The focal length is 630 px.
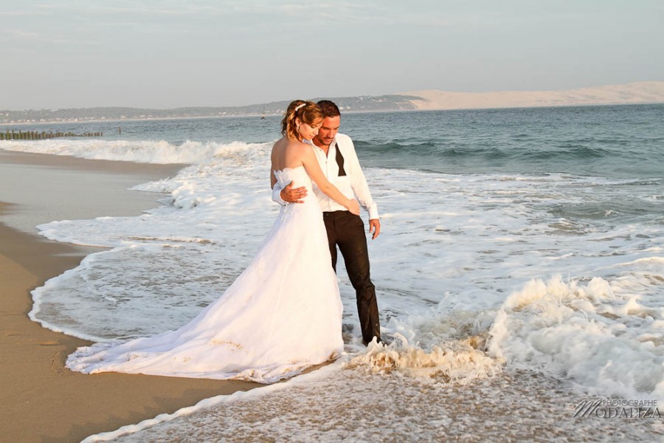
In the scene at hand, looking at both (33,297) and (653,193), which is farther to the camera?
(653,193)

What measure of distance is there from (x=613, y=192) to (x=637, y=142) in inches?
725

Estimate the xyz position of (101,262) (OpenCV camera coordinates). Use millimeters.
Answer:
(-2878, 511, 7891)

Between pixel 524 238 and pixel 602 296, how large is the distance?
3.52 metres

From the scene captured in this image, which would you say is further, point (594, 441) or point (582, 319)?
point (582, 319)

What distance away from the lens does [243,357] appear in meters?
4.45

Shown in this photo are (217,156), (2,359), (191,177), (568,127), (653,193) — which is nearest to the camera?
(2,359)

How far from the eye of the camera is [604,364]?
4.30 metres

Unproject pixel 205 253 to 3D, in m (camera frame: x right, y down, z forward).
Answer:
(-1.72, 0.44, 8.59)

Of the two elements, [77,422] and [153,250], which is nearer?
[77,422]

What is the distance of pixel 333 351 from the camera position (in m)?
4.63

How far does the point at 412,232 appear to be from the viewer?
9812 millimetres

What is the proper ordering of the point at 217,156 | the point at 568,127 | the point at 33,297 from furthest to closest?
the point at 568,127, the point at 217,156, the point at 33,297

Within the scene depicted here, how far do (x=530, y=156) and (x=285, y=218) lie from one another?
22.6m

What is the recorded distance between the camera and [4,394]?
401cm

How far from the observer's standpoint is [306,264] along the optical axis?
4.55 metres

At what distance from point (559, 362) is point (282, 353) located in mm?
1960

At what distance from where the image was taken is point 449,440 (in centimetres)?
338

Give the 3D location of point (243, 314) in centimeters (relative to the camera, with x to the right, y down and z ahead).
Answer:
(-63, 67, 455)

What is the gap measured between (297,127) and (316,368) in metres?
1.71

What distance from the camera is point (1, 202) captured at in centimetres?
1298

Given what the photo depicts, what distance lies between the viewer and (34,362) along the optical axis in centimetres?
457

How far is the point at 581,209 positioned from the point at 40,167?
18922 mm
